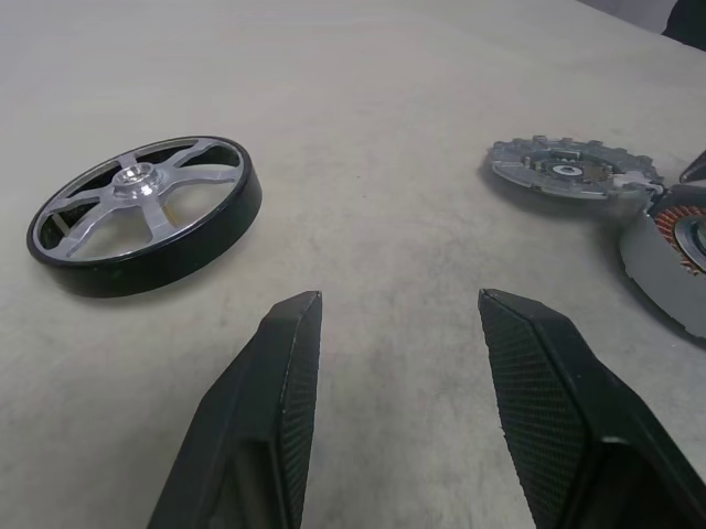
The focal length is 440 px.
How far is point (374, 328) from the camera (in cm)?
16.3
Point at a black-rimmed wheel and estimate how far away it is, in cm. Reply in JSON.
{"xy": [130, 190], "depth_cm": 16.4}
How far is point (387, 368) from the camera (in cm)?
15.1
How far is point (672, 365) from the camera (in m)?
0.154
